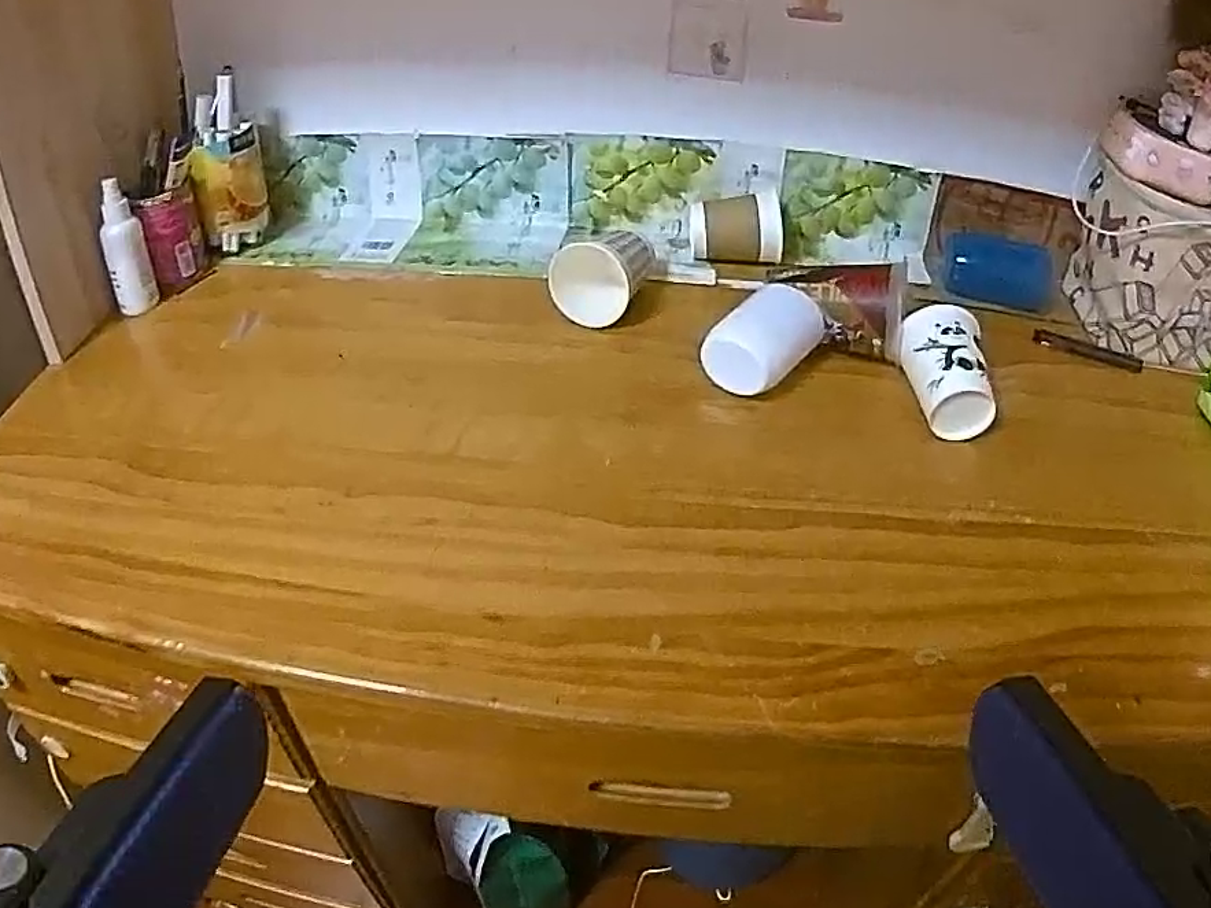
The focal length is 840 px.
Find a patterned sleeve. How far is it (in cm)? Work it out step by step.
Location: (598, 276)
Opposite edges: (566, 317), (628, 232)
Apparent size = sqrt((628 - 566)**2 + (317 - 232)**2) = 105 px
Physical size ~ 8.6 cm
Depth = focal length * physical size / apparent size = 840 * 8.6 / 105 = 68.8 cm
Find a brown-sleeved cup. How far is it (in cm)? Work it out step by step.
Location: (739, 228)
Opposite edges: (687, 227), (783, 227)
Apparent size = 783 - 687 = 96 px
Physical size ~ 8.7 cm
Depth = focal length * physical size / apparent size = 840 * 8.7 / 96 = 76.1 cm
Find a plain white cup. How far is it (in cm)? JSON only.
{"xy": [763, 338], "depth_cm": 58.8}
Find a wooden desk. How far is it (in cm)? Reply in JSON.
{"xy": [472, 516], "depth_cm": 51.1}
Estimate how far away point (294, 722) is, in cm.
48.7
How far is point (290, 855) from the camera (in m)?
0.66
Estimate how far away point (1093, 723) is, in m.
0.39
